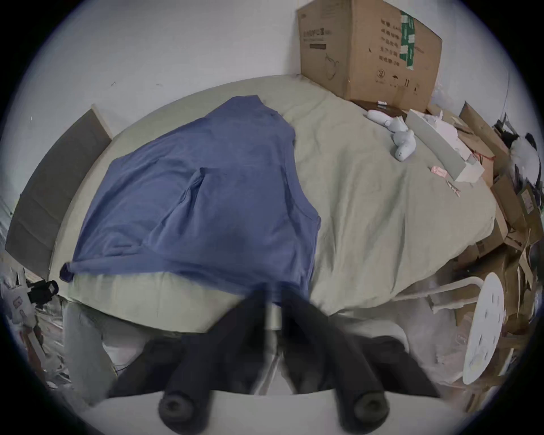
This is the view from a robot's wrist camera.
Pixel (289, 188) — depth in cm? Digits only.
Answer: 23.7
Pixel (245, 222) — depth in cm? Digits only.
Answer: 20.5
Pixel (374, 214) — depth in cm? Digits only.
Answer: 20.7
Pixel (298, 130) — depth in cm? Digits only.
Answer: 33.3
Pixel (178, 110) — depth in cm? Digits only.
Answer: 57.9
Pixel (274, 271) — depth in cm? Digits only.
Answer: 16.8
